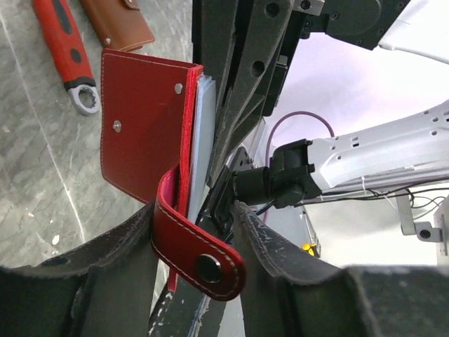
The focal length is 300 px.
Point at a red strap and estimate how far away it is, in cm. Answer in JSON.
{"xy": [181, 241], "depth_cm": 10.7}
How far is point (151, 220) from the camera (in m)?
0.12
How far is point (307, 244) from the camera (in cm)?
82.1
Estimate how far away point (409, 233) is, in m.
0.80
